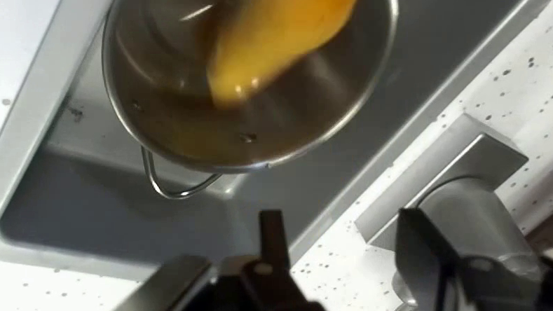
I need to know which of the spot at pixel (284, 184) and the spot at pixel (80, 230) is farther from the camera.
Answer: spot at pixel (284, 184)
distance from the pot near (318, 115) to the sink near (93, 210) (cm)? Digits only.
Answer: 13.6
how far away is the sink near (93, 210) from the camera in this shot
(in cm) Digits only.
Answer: 28.5
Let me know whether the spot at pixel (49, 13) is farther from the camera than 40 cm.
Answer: No
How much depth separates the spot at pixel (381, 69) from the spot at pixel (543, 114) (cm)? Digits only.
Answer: 4.3
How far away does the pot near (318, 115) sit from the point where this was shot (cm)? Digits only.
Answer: 26.4
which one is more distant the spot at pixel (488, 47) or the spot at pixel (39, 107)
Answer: spot at pixel (488, 47)
